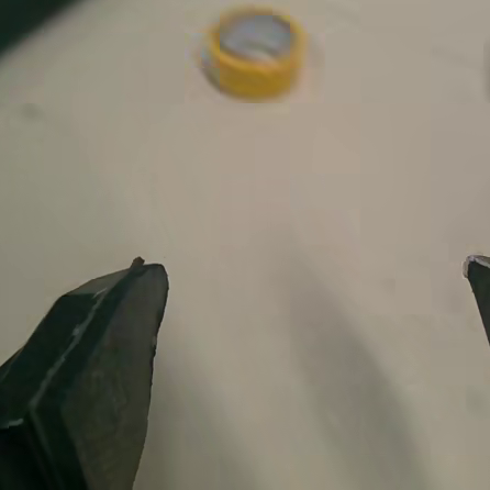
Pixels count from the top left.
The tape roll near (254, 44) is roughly 4.3 cm across.
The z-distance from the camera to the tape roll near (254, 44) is 20.4 cm.
